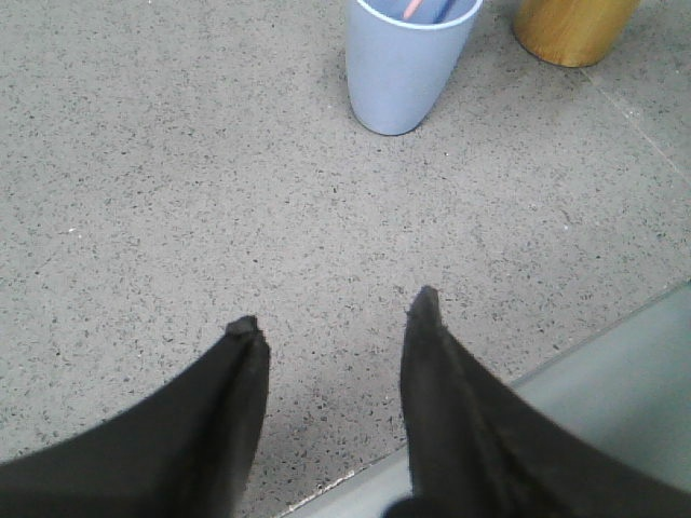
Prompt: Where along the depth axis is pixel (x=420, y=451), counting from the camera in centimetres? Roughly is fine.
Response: 11 cm

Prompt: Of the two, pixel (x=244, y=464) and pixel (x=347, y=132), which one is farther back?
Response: Pixel (x=347, y=132)

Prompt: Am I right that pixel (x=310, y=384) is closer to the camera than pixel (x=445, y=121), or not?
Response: Yes

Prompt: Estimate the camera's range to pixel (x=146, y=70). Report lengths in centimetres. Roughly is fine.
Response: 39 cm

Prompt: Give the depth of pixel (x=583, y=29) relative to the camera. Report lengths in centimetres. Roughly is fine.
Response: 40 cm

